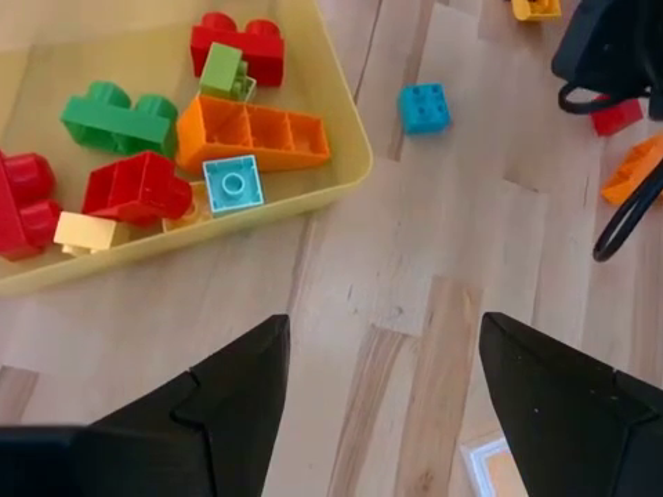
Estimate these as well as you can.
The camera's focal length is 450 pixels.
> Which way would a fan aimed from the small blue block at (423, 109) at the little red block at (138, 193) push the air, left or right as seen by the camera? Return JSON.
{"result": "left"}
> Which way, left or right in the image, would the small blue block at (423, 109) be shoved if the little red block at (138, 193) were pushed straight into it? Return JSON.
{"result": "right"}
